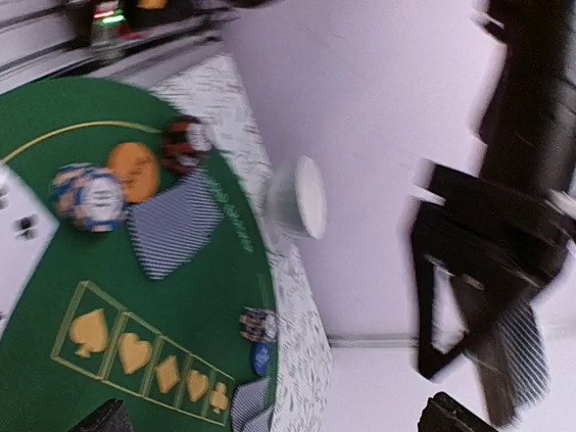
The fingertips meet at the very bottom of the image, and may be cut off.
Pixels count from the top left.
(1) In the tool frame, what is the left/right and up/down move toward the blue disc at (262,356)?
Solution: Left: 1.1 cm; down: 20.4 cm.
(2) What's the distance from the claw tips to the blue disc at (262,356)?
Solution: About 31.4 cm.
